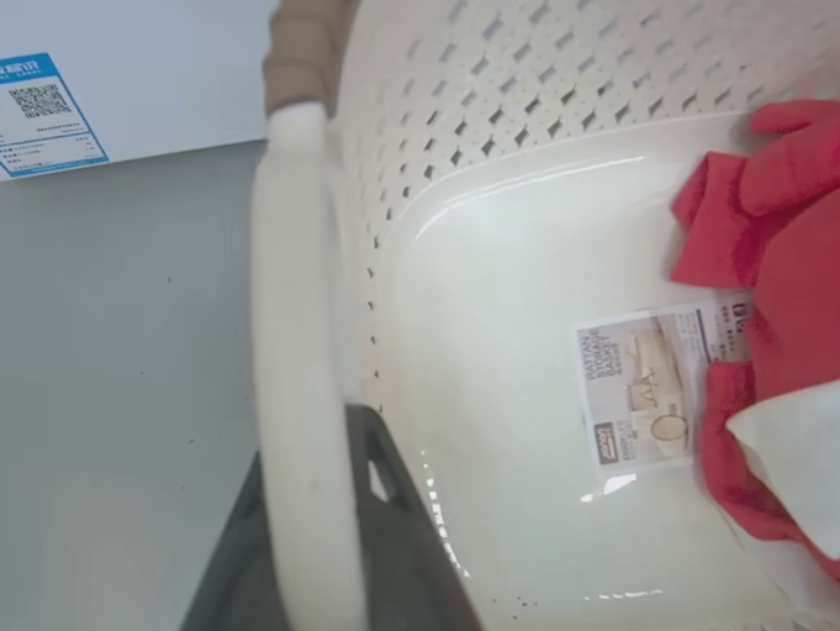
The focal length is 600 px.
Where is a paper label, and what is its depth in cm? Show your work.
Location: (649, 350)
Edges: (658, 309), (689, 463)
Size in the image = sqrt((689 - 658)^2 + (463 - 309)^2) = 157 px
Real size: about 6.4 cm
Distance from the camera = focal length * real size / size in the image = 600 * 6.4 / 157 = 24.5 cm
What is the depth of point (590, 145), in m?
0.236
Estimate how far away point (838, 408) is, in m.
0.174
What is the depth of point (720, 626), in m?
0.232
